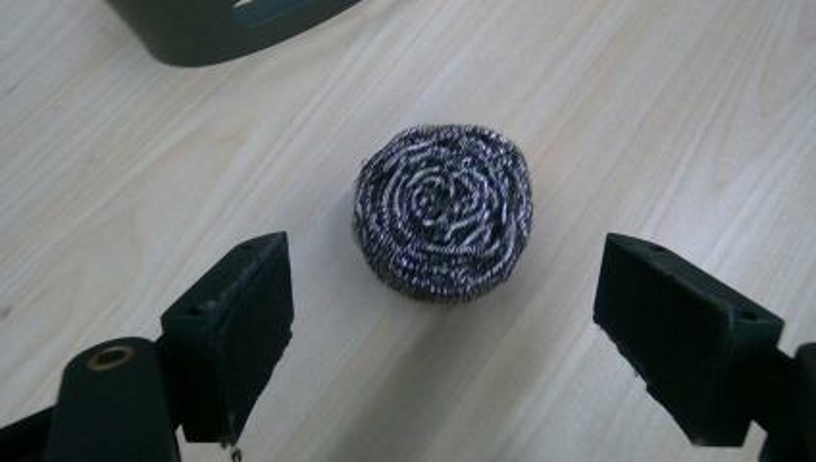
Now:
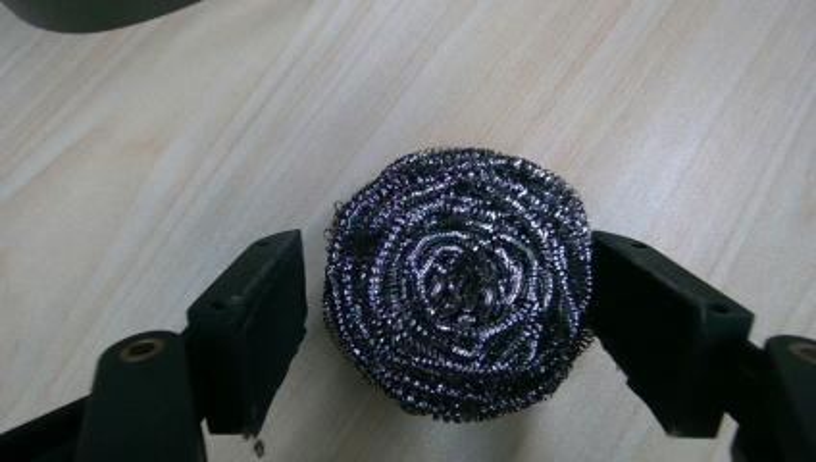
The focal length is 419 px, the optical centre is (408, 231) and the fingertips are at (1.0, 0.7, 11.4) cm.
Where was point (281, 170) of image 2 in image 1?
[325, 154]
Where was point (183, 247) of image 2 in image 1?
[254, 206]
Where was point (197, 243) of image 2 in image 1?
[264, 203]
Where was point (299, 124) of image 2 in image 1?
[339, 123]
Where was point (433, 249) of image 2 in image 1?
[423, 179]
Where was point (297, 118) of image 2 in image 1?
[337, 119]
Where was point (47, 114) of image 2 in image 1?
[167, 119]
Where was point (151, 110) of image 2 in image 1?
[236, 116]
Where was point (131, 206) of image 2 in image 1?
[220, 178]
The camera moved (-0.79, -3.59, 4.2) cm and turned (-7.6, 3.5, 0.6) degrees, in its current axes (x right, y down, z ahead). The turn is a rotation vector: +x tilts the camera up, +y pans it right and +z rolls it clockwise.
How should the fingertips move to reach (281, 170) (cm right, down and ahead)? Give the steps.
In image 1: (325, 154)
Lens distortion: small
Without the rotation = (325, 154) rotated by (7.6, -3.5, -0.6) degrees = (294, 94)
Disparity in y = 94 - 170 = -76 px
Pixels from centre = 94 - 231 = -137 px
Depth = (focal length · move down - pixels from centre · move ahead) / disparity = (419 · (-3.59) - (-137) · 4.2) / (-76) = (-1504.21 - (-575.4)) / (-76) = -928.81 / (-76) = 12.2 cm
Right of the camera = (x - centre x) · depth / focal length = (281 - 408) · 12.2 / 419 = -3.7 cm
Down from the camera = (y - centre y) · depth / focal length = (170 - 231) · 12.2 / 419 = -1.8 cm
Offset = (right, down, depth) - fingertips = (-3.7, -1.8, 12.2) - (1.0, 0.7, 11.4) = (-4.7, -2.5, 0.8) cm
Between the fingers? no
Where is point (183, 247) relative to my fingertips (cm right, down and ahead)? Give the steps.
In image 1: (254, 206)
Lens distortion: small
Without the rotation = (254, 206) rotated by (7.6, -3.5, -0.6) degrees = (221, 150)
Disparity in y = 150 - 247 = -97 px
Pixels from centre = 150 - 231 = -81 px
Depth = (focal length · move down - pixels from centre · move ahead) / disparity = (419 · (-3.59) - (-81) · 4.2) / (-97) = (-1504.21 - (-340.2)) / (-97) = -1164.01 / (-97) = 12.0 cm
Right of the camera = (x - centre x) · depth / focal length = (183 - 408) · 12.0 / 419 = -6.4 cm
Down from the camera = (y - centre y) · depth / focal length = (247 - 231) · 12.0 / 419 = 0.5 cm
Offset = (right, down, depth) - fingertips = (-6.4, 0.5, 12.0) - (1.0, 0.7, 11.4) = (-7.4, -0.2, 0.6) cm
Between the fingers? no
